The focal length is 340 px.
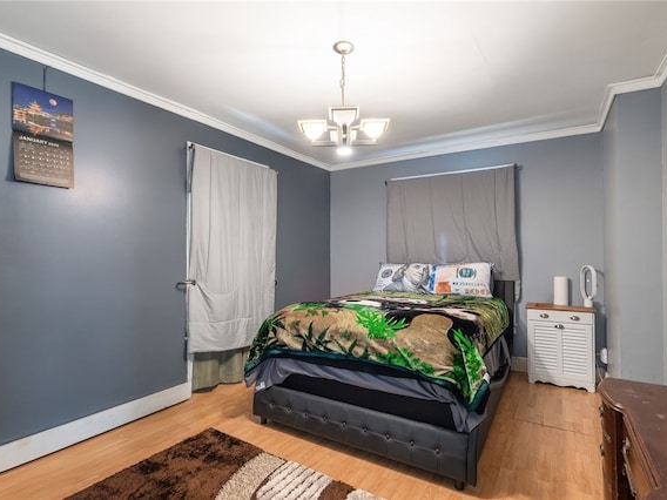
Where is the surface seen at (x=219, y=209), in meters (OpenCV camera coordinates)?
(-1.05, -0.37, 3.12)

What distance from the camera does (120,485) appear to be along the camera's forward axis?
1.80 meters

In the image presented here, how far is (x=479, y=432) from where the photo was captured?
5.77ft

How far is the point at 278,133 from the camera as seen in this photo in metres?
3.53

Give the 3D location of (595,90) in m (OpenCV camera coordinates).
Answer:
(2.07, -1.25, 2.62)

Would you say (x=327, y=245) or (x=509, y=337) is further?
(x=327, y=245)

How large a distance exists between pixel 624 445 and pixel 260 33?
2.46 m

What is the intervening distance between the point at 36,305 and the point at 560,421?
11.8 ft

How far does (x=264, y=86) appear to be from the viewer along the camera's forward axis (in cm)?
257

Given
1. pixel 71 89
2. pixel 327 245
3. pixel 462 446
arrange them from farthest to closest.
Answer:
1. pixel 327 245
2. pixel 71 89
3. pixel 462 446

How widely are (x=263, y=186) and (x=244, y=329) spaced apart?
1489 millimetres

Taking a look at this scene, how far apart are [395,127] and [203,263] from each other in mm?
2250

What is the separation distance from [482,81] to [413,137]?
1240 mm

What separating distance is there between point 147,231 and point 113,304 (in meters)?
0.59

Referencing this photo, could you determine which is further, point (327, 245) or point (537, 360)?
point (327, 245)

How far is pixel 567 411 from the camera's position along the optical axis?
2.56m

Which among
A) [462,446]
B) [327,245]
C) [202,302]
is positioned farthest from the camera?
[327,245]

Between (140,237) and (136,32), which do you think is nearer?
(136,32)

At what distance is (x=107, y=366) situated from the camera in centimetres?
242

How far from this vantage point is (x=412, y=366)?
1837 mm

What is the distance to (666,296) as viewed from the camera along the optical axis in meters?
2.18

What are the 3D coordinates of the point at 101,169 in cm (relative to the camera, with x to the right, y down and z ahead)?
(-163, -57, 242)

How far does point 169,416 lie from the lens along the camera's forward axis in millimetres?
2628
